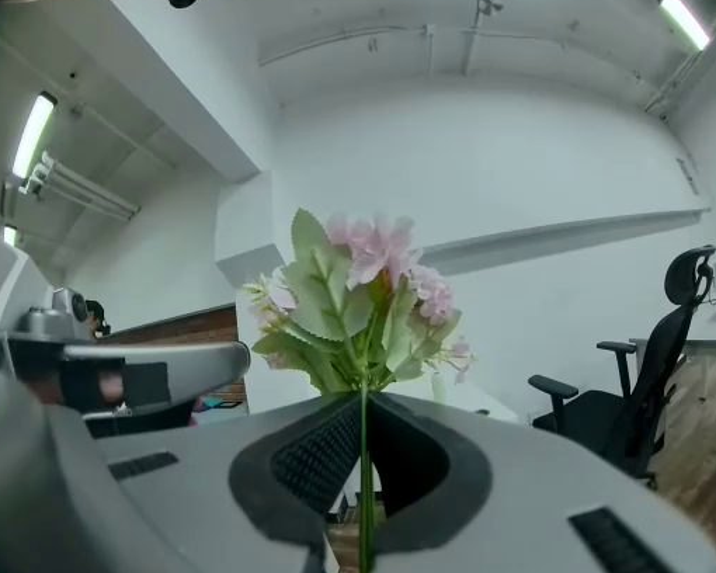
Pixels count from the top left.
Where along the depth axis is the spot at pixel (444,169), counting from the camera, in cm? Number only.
111
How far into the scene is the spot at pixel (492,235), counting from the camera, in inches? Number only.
40
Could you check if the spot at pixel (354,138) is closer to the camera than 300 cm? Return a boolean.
True
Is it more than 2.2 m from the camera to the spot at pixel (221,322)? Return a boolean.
False
